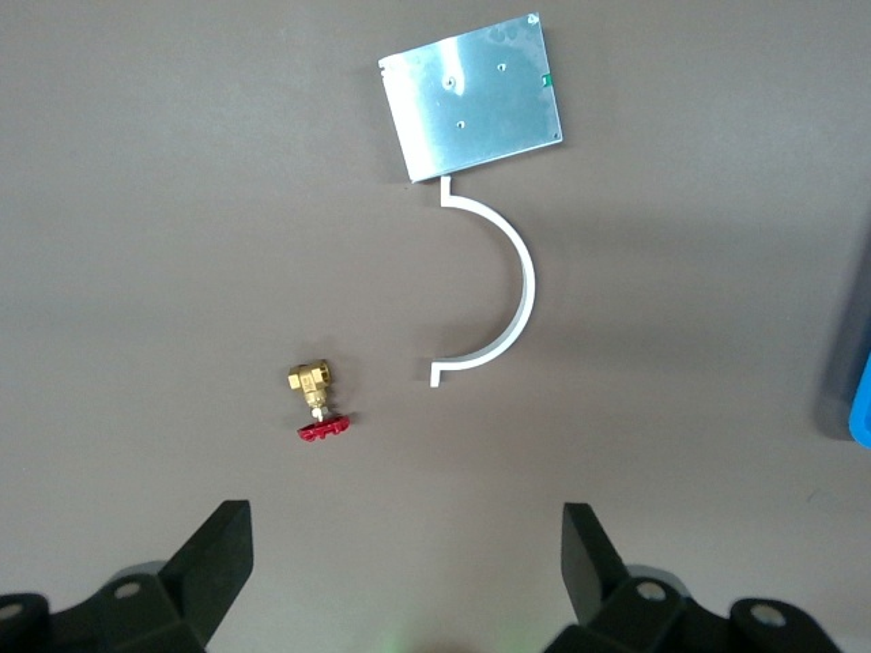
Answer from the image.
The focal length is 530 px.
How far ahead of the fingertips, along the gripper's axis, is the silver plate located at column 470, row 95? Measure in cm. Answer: Around 27.8 cm to go.
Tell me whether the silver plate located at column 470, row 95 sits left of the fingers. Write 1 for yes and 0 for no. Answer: 0
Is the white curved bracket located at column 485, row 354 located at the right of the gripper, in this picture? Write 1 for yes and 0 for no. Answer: 1
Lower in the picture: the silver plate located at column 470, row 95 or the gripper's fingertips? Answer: The gripper's fingertips are lower in the picture.
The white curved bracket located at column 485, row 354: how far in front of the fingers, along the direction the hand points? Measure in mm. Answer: I'd say 343 mm.
